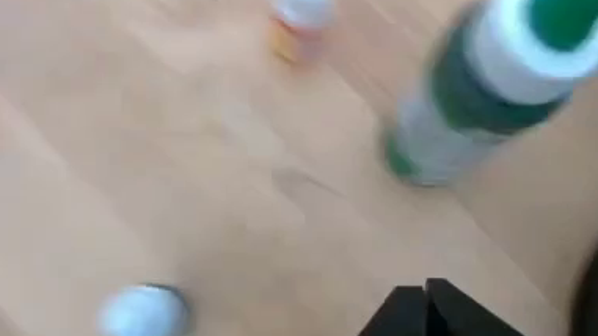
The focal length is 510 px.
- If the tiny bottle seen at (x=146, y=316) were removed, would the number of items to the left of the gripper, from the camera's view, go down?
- yes
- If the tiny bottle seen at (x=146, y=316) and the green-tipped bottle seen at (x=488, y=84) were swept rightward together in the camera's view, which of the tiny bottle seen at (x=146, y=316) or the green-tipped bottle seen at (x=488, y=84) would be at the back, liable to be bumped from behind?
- the tiny bottle
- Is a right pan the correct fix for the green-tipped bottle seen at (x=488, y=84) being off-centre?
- yes
